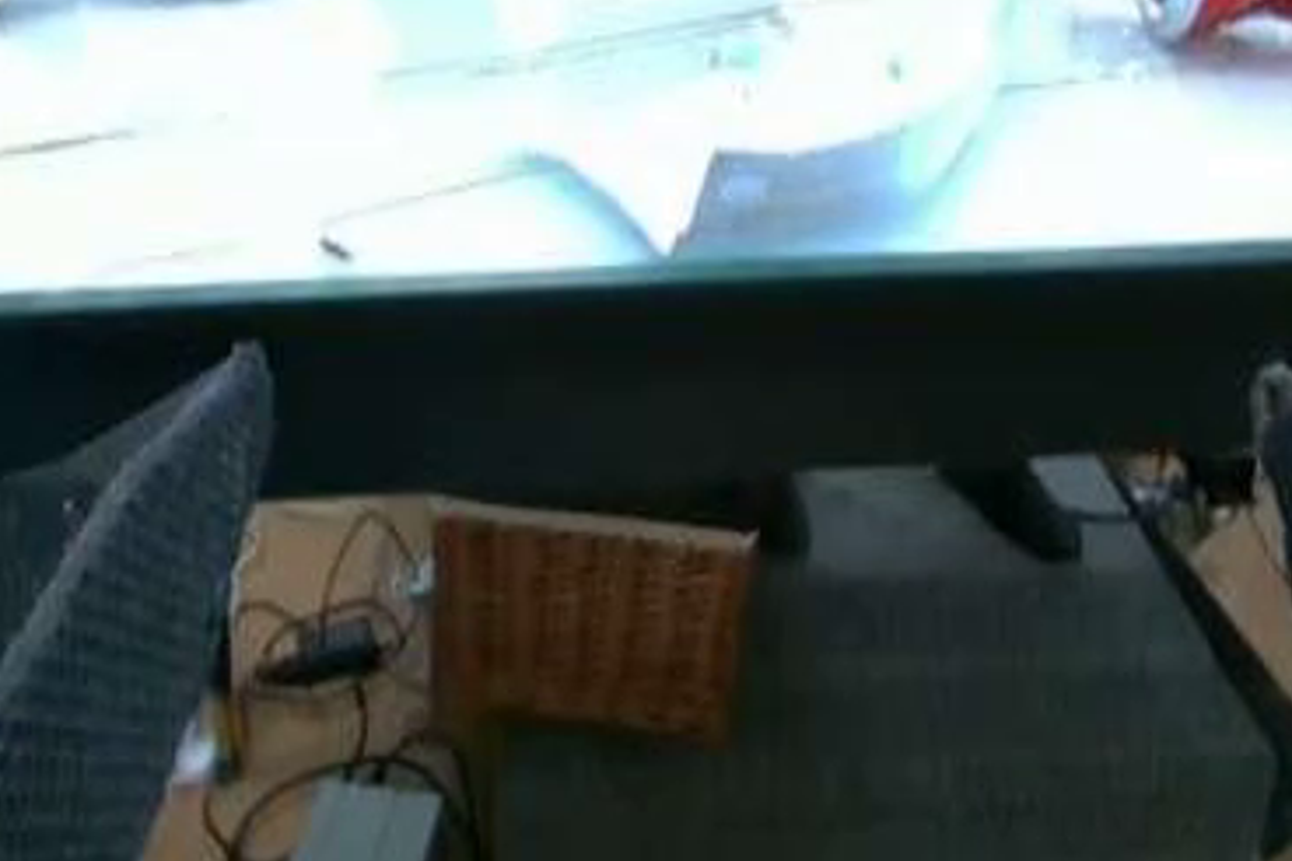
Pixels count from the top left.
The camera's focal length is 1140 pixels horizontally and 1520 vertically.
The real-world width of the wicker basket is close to 19 centimeters.
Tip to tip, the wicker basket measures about 29 centimeters.
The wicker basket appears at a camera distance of 109 centimeters.
